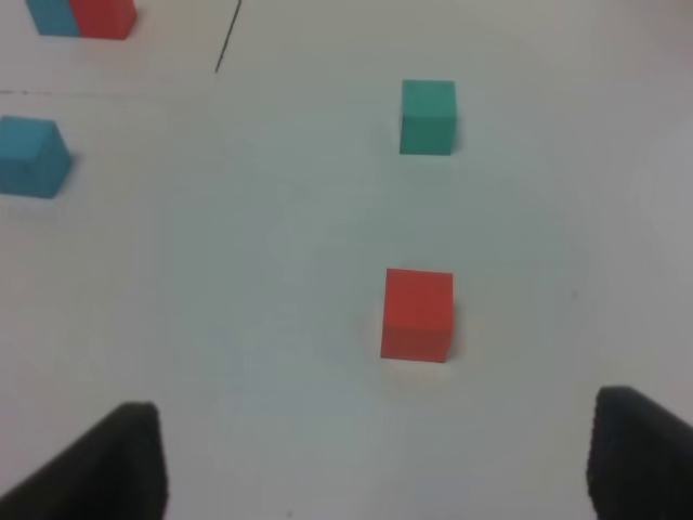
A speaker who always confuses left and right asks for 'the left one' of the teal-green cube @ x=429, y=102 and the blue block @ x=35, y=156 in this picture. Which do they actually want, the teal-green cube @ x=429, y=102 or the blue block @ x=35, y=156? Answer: the teal-green cube
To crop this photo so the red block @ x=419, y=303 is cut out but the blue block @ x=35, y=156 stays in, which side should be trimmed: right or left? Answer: right
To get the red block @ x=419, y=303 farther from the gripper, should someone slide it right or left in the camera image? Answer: right
